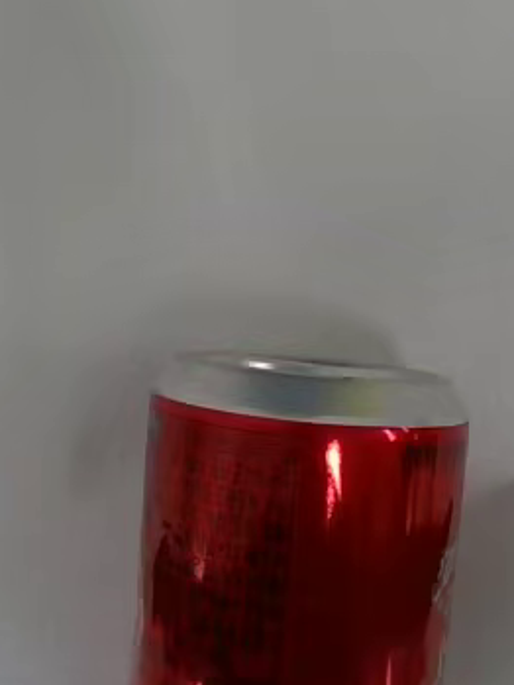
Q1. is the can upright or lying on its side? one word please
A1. upright

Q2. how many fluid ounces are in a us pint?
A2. there are 16 us fluid ounces in a us pint.

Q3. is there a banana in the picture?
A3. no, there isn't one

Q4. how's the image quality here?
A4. it's a bit soft and blurry, with fairly dim lighting.

Q5. What's nearer the camera in this picture, the red can at pixel (x=301, y=646) or point (x=26, y=352)?
A5. the red can at pixel (x=301, y=646)

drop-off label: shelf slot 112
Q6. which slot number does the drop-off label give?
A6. slot 112

